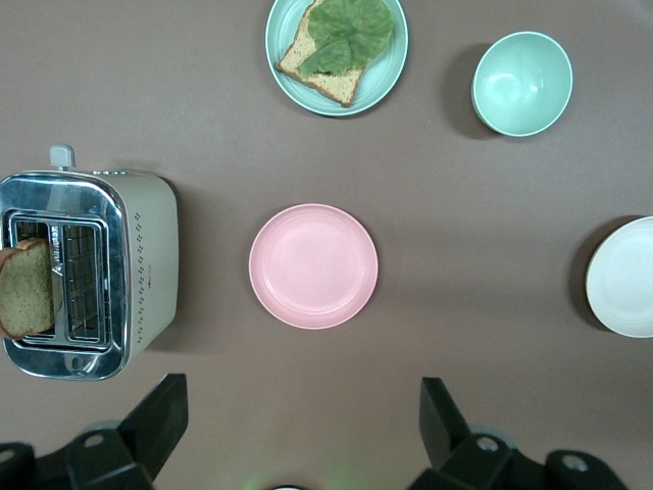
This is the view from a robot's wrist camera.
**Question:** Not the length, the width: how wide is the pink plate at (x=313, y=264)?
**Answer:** 8 inches

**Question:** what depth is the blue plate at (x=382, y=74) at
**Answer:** 22 inches

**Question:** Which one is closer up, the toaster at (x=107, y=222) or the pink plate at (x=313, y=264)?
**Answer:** the toaster

